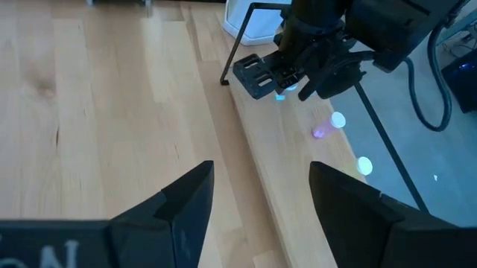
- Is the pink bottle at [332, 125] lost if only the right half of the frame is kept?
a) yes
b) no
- b
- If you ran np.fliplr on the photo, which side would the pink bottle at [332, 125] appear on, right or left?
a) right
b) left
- b
